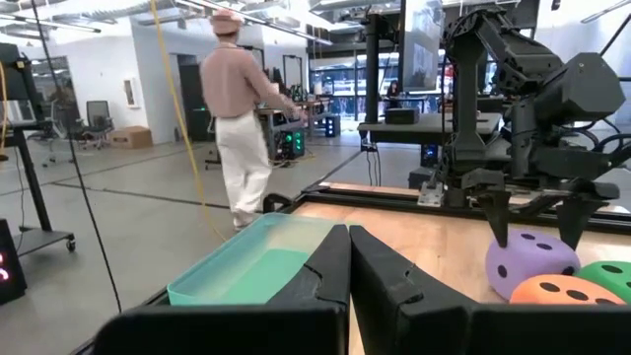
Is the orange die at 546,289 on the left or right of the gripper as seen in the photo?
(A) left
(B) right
(B) right
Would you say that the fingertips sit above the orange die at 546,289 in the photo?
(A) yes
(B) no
(A) yes
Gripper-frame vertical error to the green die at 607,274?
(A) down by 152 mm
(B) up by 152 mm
(A) down by 152 mm
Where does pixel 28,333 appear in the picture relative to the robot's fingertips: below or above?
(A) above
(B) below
(B) below
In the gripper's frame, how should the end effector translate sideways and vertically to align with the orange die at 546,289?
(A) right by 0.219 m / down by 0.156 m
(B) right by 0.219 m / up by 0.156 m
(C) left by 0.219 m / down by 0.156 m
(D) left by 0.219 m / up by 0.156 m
(A) right by 0.219 m / down by 0.156 m
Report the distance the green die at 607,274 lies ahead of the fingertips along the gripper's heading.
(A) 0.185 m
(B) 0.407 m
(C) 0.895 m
(A) 0.185 m
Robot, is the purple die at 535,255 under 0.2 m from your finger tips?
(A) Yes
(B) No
(B) No
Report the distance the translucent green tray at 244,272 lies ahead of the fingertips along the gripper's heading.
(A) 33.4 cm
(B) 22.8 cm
(A) 33.4 cm
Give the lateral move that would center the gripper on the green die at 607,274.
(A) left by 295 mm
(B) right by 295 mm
(B) right by 295 mm
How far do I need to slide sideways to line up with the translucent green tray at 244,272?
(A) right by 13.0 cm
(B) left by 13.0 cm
(B) left by 13.0 cm
